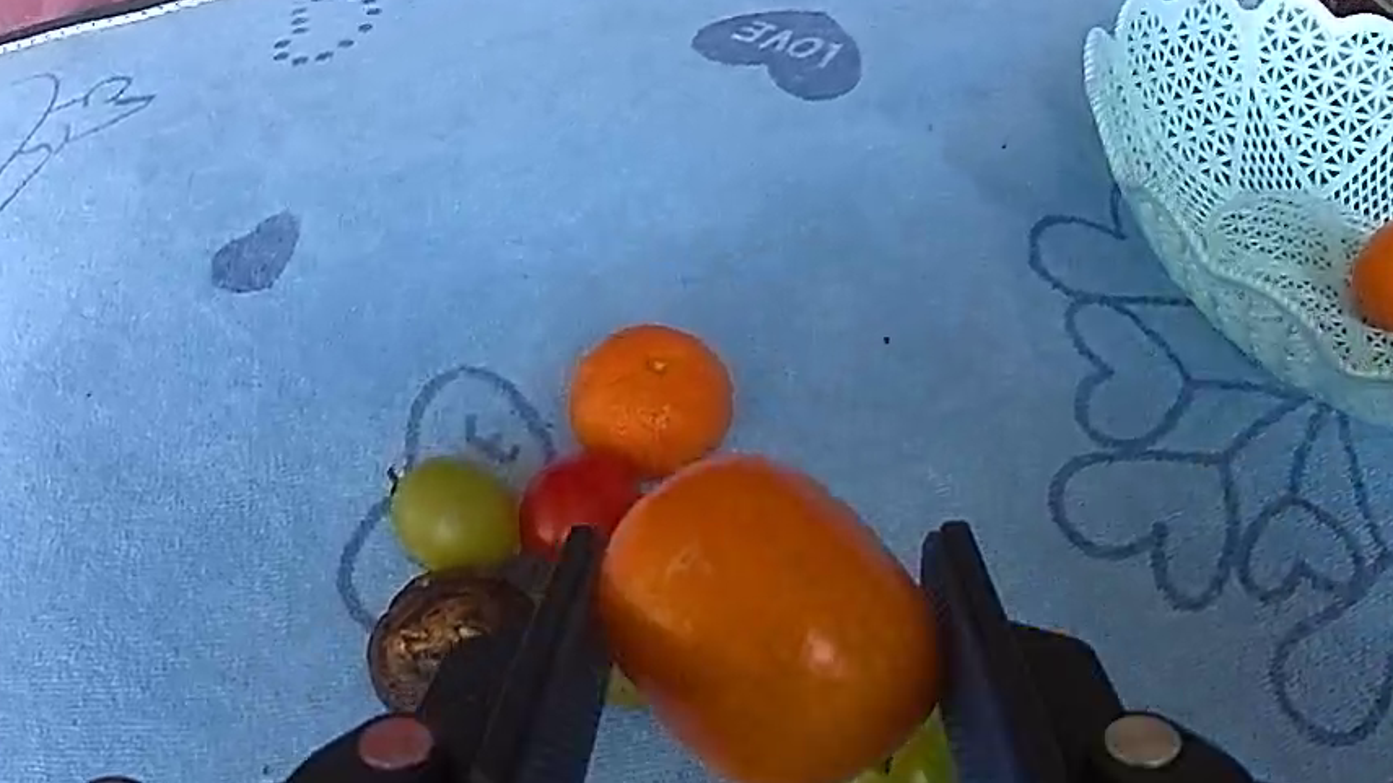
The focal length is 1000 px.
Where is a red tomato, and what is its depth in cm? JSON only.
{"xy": [578, 500], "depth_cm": 21.6}
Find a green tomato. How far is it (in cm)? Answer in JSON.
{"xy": [451, 511], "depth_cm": 21.1}
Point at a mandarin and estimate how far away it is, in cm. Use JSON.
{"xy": [651, 398], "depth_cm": 23.0}
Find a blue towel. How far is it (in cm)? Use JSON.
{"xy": [163, 362], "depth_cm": 26.0}
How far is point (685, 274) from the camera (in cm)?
29.8
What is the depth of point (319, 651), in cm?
20.4
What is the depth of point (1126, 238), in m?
0.312
